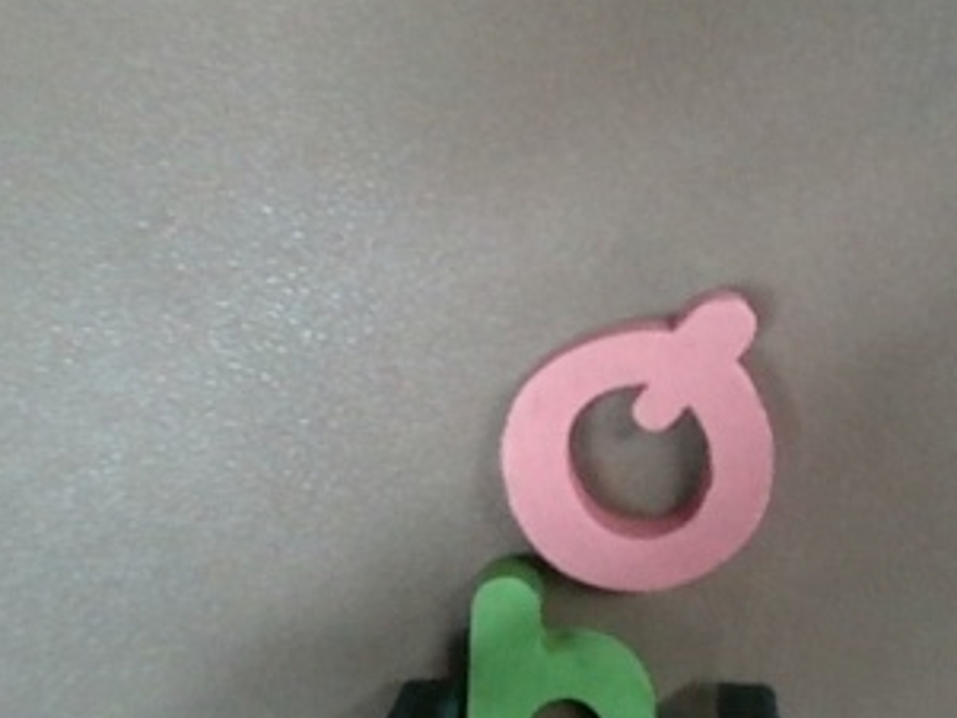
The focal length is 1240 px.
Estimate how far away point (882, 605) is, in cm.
16.0
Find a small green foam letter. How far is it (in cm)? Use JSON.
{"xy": [532, 668], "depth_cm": 15.2}
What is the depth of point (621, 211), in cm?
15.2
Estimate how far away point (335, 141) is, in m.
0.151
